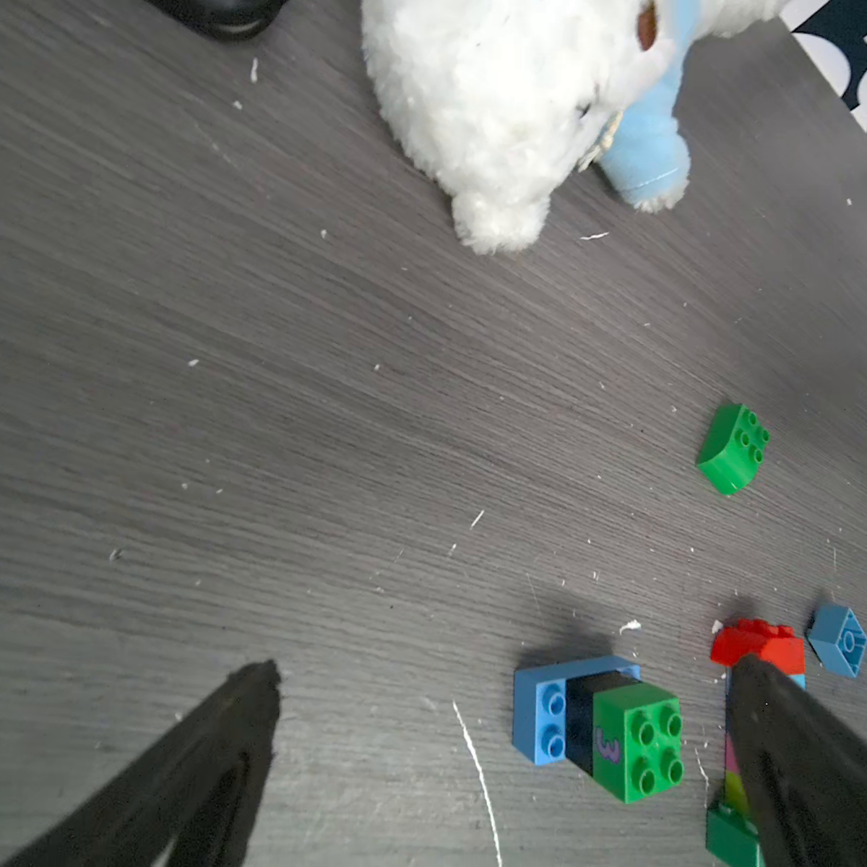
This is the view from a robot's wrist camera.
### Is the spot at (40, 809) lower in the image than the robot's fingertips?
yes

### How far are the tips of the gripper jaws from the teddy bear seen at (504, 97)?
about 17.9 centimetres

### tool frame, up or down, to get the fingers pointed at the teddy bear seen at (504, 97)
up

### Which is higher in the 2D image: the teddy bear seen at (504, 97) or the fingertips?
the teddy bear seen at (504, 97)

